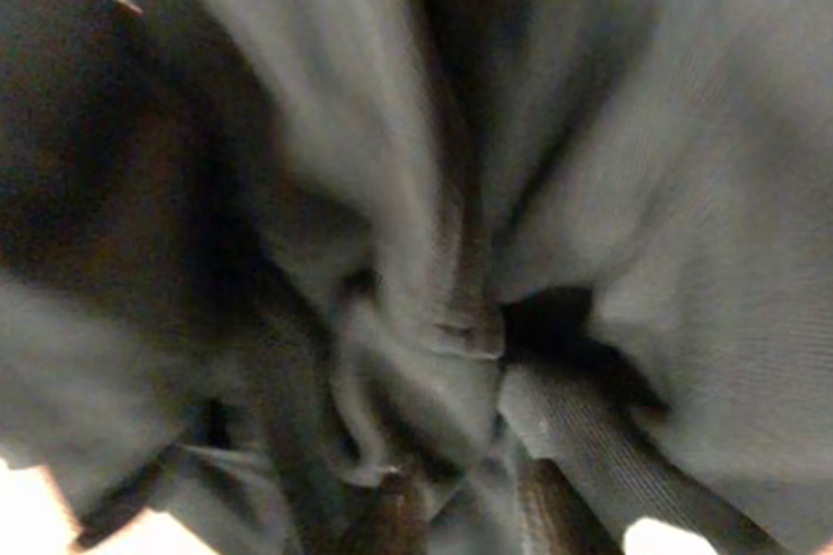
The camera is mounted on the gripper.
Ignoring sideways offset, the garment at pixel <477, 199> is ahead of the fingertips along the tool axis by 4.7cm.
For the fingers to line up with the garment at pixel <477, 199>, the hand should shift 0.2cm left.
In the eye-in-hand camera, the up/down gap between the gripper's aim and the garment at pixel <477, 199> is 3.1cm up.
